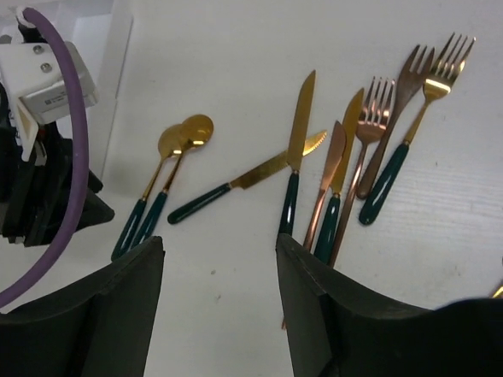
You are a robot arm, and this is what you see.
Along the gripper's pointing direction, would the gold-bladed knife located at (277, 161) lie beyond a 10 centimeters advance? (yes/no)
Yes.
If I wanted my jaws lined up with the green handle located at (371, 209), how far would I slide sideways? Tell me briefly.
From here, 14 centimeters right.
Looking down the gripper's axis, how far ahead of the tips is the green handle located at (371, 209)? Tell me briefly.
11 centimeters from the fingertips.
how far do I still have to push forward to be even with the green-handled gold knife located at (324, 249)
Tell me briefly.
Roughly 9 centimeters.
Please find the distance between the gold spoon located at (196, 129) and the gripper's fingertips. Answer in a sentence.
It's 27 centimeters.
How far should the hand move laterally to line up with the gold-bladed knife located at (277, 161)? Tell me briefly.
6 centimeters right, roughly.
